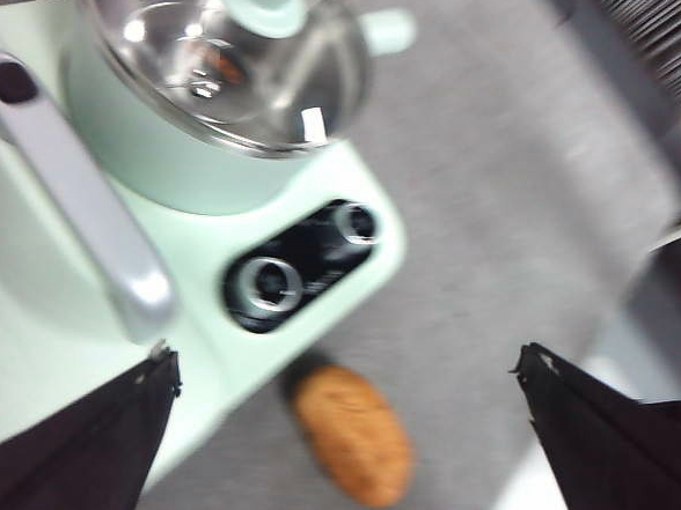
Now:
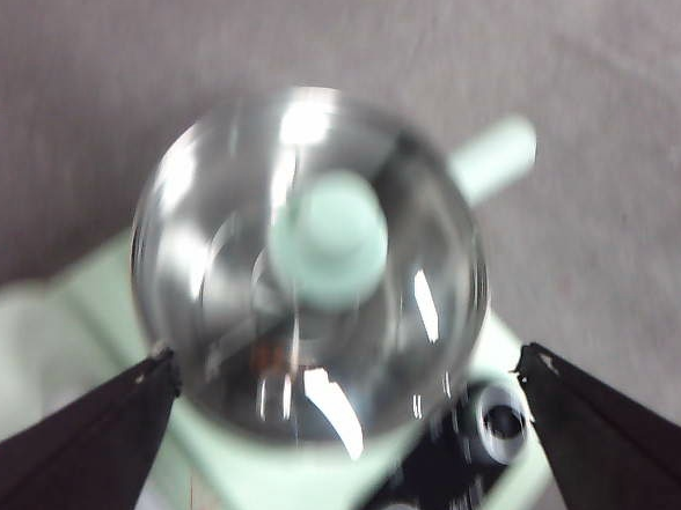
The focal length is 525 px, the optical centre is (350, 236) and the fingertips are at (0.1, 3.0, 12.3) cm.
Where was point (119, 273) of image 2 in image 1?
[29, 20]
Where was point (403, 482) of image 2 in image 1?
[277, 248]
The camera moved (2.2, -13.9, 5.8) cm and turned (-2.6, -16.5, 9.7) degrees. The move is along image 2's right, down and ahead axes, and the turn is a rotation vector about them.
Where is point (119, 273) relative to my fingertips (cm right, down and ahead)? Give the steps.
Same point in image 1: (29, 20)
Lens distortion: small
Without the rotation = (29, 20) rotated by (2.6, 16.5, -9.7) degrees = (177, 60)
Parallax in y = 60 - 273 = -213 px
Pixels from centre = 60 - 236 = -176 px
Depth = (focal length * move down - pixels from centre * move ahead) / parallax = (525 * (-13.9) - (-176) * 5.8) / (-213) = (-7297.5 - (-1020.8)) / (-213) = -6276.7 / (-213) = 29.5 cm
Right of the camera = (x - centre x) * depth / focal length = (119 - 350) * 29.5 / 525 = -13.0 cm
Down from the camera = (y - centre y) * depth / focal length = (273 - 236) * 29.5 / 525 = 2.1 cm
Offset = (right, down, depth) - fingertips = (-13.0, 2.1, 29.5) - (0.1, 3.0, 12.3) = (-13.1, -0.9, 17.2) cm
Between the fingers? no
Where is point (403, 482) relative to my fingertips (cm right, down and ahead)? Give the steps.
Same point in image 1: (277, 248)
Lens distortion: small
Without the rotation = (277, 248) rotated by (2.6, 16.5, -9.7) degrees = (430, 223)
Parallax in y = 223 - 482 = -259 px
Pixels from centre = 223 - 236 = -13 px
Depth = (focal length * move down - pixels from centre * move ahead) / parallax = (525 * (-13.9) - (-13) * 5.8) / (-259) = (-7297.5 - (-75.4)) / (-259) = -7222.1 / (-259) = 27.9 cm
Right of the camera = (x - centre x) * depth / focal length = (403 - 350) * 27.9 / 525 = 2.8 cm
Down from the camera = (y - centre y) * depth / focal length = (482 - 236) * 27.9 / 525 = 13.1 cm
Offset = (right, down, depth) - fingertips = (2.8, 13.1, 27.9) - (0.1, 3.0, 12.3) = (2.7, 10.1, 15.6) cm
Between the fingers? no
